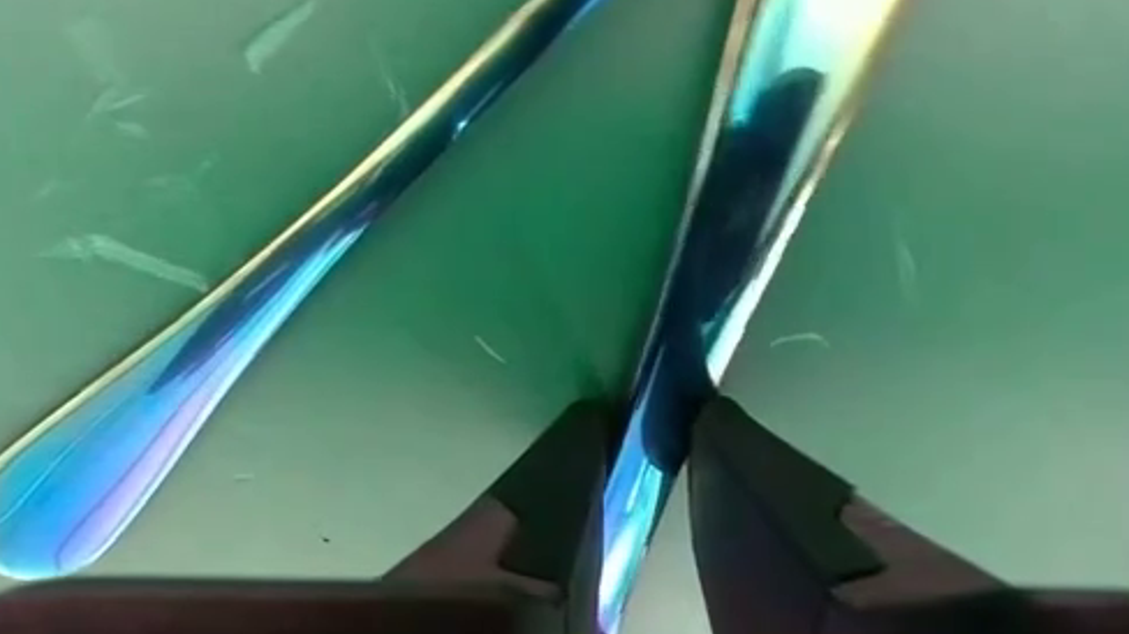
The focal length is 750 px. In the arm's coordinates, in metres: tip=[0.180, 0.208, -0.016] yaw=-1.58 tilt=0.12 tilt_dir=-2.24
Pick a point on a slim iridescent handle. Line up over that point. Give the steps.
Slim iridescent handle: at (755, 174)
Going straight down, the gripper lands at: (642, 421)
Gap right in the picture ~ 0.009 m
Gap up in the picture ~ 0.039 m
Picture right, in the arm's axes = (cos(yaw), sin(yaw)) = (cos(-1.58), sin(-1.58)) = (-0.009, -1.000)
Picture up, in the arm's axes = (-sin(yaw), cos(yaw)) = (1.000, -0.009)
Move = gap right * picture right + gap up * picture up = 0.009 * (-0.009, -1.000) + 0.039 * (1.000, -0.009) = (0.039, -0.009) m
New position = tip + move = (0.180, 0.208) + (0.039, -0.009) = (0.219, 0.199) m
Length of the move = sqrt(0.039**2 + (-0.009)**2) = 0.040 m
Lined up before the move (within 0.02 m)? 0.040 >= 0.02, so no
